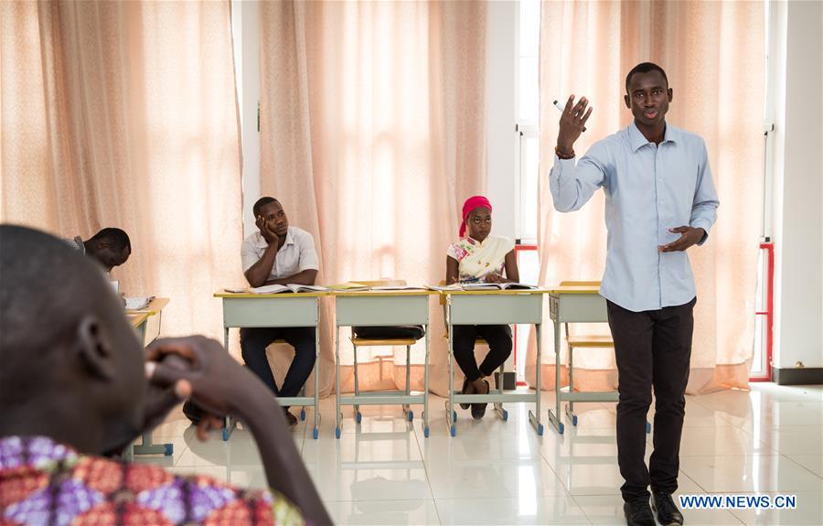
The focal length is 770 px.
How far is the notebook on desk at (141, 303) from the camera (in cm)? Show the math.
Edge pixels: (125, 299), (153, 299)
Physical span ~ 13.9 cm
Span in pixels = 153 - 125 = 28 px
Depth = focal length * physical span / span in pixels = 770 * 13.9 / 28 = 382.2 cm
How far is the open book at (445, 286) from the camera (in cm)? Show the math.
Edge pixels: (425, 287), (461, 286)
Physical span ~ 20.5 cm
Span in pixels = sqrt((461 - 425)**2 + (287 - 286)**2) = 36 px
Depth = focal length * physical span / span in pixels = 770 * 20.5 / 36 = 438.5 cm
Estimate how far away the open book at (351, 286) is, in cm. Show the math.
Edge pixels: (328, 286), (367, 285)
Physical span ~ 21.7 cm
Span in pixels = sqrt((367 - 328)**2 + (286 - 285)**2) = 39 px
Depth = focal length * physical span / span in pixels = 770 * 21.7 / 39 = 428.4 cm
